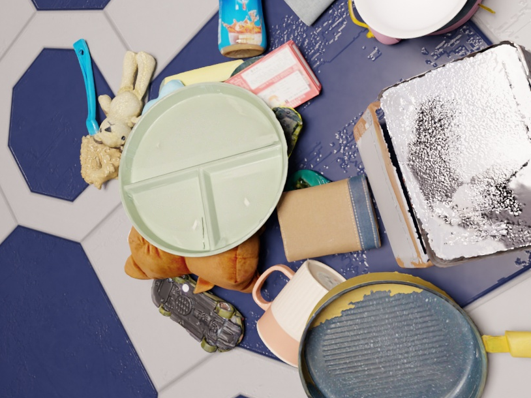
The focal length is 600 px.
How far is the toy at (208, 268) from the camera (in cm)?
81.7
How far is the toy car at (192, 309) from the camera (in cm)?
85.5
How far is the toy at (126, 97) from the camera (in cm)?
91.2
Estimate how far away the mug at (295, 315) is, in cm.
74.4
